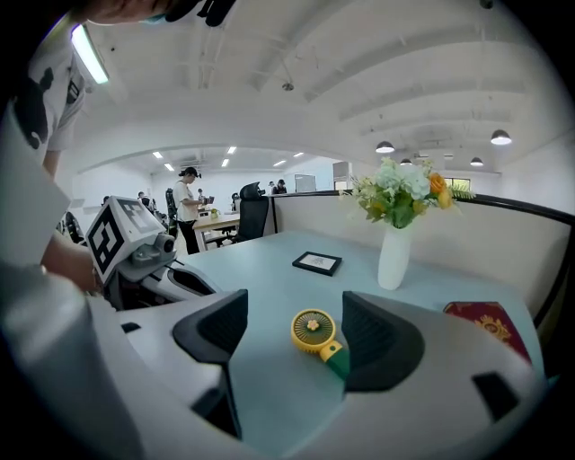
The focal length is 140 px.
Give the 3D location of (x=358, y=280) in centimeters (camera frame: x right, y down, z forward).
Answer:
(19.8, 16.0, 37.0)

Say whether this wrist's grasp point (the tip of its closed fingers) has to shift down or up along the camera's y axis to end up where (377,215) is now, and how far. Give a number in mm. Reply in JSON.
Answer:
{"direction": "up", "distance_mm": 82}

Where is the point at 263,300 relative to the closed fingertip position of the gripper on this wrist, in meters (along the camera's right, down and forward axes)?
(-0.068, 0.138, 0.221)

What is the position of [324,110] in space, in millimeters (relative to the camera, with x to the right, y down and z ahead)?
(1010, -3620, 3385)

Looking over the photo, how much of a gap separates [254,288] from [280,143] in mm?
3457

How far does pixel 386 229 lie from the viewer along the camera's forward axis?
1.009 ft

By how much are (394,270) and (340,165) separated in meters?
5.69

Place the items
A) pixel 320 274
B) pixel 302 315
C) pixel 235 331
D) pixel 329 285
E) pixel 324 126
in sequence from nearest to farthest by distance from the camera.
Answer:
pixel 235 331, pixel 302 315, pixel 329 285, pixel 320 274, pixel 324 126

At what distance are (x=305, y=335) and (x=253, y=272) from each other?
12.51 inches

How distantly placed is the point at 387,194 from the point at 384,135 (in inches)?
226.80

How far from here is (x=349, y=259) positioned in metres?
0.50

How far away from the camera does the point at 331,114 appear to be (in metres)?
3.56

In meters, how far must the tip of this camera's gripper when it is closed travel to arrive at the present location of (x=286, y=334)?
0.20

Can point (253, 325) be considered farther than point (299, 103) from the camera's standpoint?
No

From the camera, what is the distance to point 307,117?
3.19 m

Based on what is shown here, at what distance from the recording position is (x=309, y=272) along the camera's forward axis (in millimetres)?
443

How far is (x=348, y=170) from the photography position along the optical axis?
4981 mm

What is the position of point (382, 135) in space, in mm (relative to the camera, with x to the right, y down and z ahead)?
(3241, -3331, 3794)

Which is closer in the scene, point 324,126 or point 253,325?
point 253,325

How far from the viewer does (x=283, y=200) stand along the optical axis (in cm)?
115.9

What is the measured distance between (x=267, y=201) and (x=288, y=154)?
4519 millimetres

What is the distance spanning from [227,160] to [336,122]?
398.9cm

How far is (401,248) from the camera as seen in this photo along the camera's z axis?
0.27 meters

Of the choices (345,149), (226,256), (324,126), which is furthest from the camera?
(345,149)

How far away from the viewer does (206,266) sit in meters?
0.51

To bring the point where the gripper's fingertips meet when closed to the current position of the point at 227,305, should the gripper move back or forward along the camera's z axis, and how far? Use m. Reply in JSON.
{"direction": "back", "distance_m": 0.043}

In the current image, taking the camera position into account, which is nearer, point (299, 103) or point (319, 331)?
point (319, 331)
